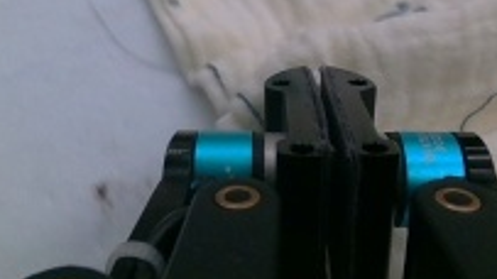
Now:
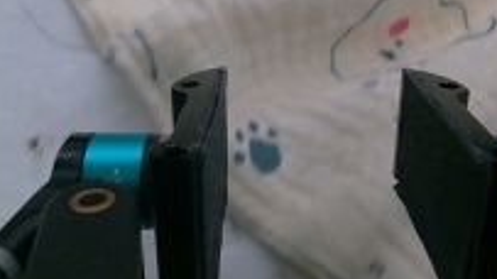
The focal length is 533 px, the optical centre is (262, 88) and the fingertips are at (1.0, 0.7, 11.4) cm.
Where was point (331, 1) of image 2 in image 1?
[478, 55]
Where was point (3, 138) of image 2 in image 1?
[65, 181]
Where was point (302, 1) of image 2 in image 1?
[440, 49]
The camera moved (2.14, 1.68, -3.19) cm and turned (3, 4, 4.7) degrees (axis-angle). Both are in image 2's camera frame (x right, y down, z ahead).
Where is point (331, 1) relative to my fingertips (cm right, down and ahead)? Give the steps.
Same point in image 1: (478, 55)
Lens distortion: small
Corrected for the turn = (478, 55) rotated by (-3, -4, -4.7) degrees = (433, 68)
Shift in x = 433 - 331 = 102 px
Pixels from centre = 433 - 262 = 171 px
Depth = (focal length * move right - pixels from centre * move ahead) / shift = (533 * 2.14 - 171 * (-3.19)) / 102 = (1140.62 - (-545.49)) / 102 = 1686.11 / 102 = 16.5 cm
Right of the camera = (x - centre x) * depth / focal length = (331 - 262) * 16.5 / 533 = 2.1 cm
Down from the camera = (y - centre y) * depth / focal length = (1 - 88) * 16.5 / 533 = -2.7 cm
Offset = (right, down, depth) - fingertips = (2.1, -2.7, 16.5) - (1.0, 0.7, 11.4) = (1.1, -3.4, 5.1) cm
Between the fingers? no
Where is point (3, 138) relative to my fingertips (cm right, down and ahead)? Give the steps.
Same point in image 1: (65, 181)
Lens distortion: small
Corrected for the turn = (65, 181) rotated by (-3, -4, -4.7) degrees = (29, 231)
Shift in y = 231 - 138 = 93 px
Pixels from centre = 231 - 88 = 143 px
Depth = (focal length * move down - pixels from centre * move ahead) / shift = (533 * 1.68 - 143 * (-3.19)) / 93 = (895.44 - (-456.17)) / 93 = 1351.61 / 93 = 14.5 cm
Right of the camera = (x - centre x) * depth / focal length = (3 - 262) * 14.5 / 533 = -7.0 cm
Down from the camera = (y - centre y) * depth / focal length = (138 - 88) * 14.5 / 533 = 1.4 cm
Offset = (right, down, depth) - fingertips = (-7.0, 1.4, 14.5) - (1.0, 0.7, 11.4) = (-8.0, 0.7, 3.1) cm
Between the fingers? no
